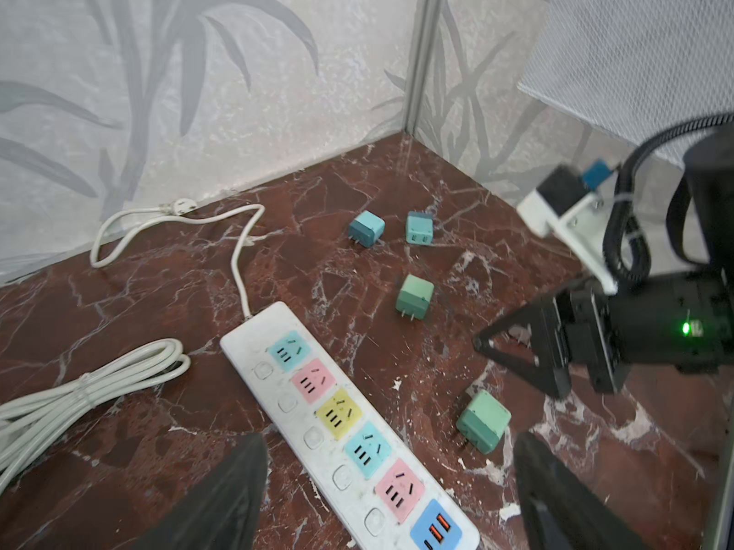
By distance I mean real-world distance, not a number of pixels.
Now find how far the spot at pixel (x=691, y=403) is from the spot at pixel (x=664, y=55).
about 42.8 cm
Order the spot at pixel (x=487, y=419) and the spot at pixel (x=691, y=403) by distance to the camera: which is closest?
the spot at pixel (x=487, y=419)
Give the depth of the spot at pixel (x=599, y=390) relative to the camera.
about 18.9 cm
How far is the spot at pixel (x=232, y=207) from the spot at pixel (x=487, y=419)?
about 46.7 cm
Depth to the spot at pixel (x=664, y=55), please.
about 37.3 cm
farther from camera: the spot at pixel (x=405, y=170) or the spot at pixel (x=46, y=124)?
the spot at pixel (x=405, y=170)
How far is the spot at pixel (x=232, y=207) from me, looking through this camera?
about 51.8 cm
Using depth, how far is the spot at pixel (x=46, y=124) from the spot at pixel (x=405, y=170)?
about 50.7 cm
